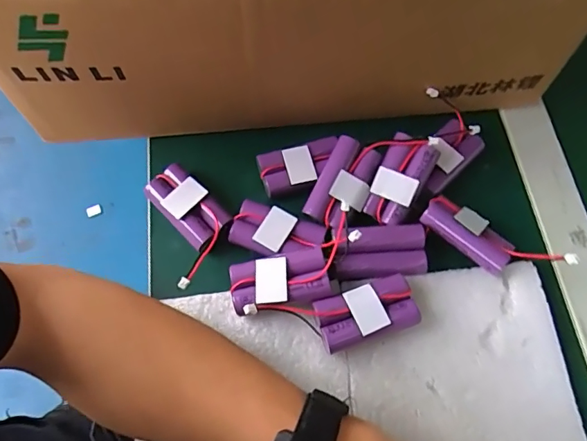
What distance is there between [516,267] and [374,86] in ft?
0.550

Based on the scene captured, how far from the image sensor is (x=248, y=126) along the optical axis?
387mm

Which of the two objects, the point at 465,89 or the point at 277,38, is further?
the point at 465,89

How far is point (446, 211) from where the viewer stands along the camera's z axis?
0.348 m

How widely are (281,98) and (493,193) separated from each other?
19.8cm

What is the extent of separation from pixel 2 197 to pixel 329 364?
3.700 feet

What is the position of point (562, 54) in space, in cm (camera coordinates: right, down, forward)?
(19.5, -12.0, 34.4)

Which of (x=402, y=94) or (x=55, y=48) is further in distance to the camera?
(x=402, y=94)

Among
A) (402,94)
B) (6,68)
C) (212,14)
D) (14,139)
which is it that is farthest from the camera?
(14,139)

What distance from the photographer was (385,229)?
34.2cm

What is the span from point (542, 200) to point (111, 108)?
12.98 inches

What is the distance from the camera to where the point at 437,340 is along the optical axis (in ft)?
1.056

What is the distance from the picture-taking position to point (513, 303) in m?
0.331

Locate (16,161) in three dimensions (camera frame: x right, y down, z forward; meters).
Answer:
(-0.687, -0.147, 1.177)

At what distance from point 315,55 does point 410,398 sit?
0.766ft

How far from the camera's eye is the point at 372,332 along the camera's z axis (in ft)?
0.995

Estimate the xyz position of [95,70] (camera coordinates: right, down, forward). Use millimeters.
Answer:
(-125, -94, 298)

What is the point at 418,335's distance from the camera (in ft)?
1.058

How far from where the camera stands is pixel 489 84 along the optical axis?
0.365 metres

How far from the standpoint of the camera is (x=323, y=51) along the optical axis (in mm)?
314

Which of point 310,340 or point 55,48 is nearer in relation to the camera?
point 55,48

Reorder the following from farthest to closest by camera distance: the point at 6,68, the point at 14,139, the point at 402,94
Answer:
the point at 14,139, the point at 402,94, the point at 6,68

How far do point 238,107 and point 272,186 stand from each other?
66 millimetres
